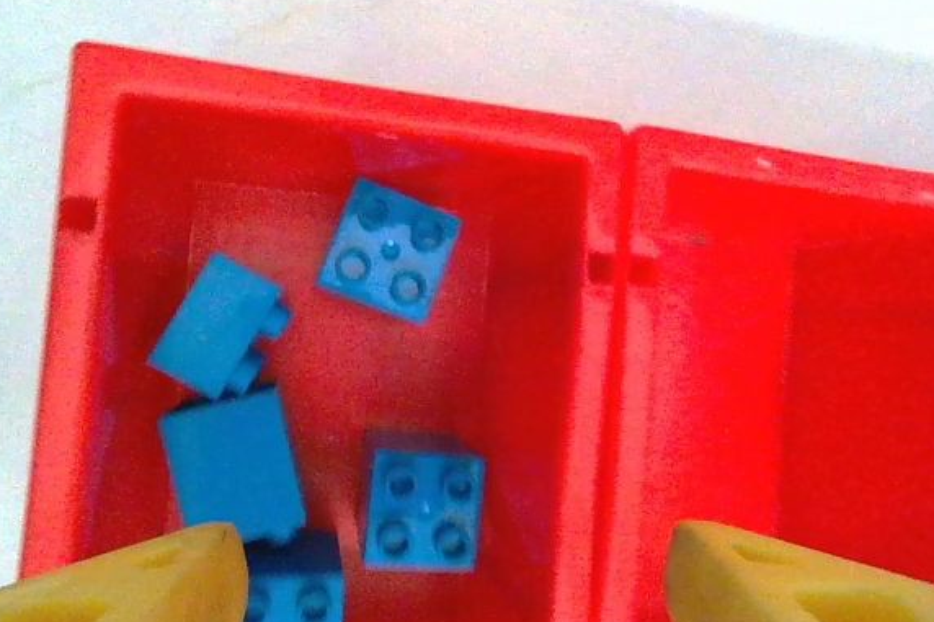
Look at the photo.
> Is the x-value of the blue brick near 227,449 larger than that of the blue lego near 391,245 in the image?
no
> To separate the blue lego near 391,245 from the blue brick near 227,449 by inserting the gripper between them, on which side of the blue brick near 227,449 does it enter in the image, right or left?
right
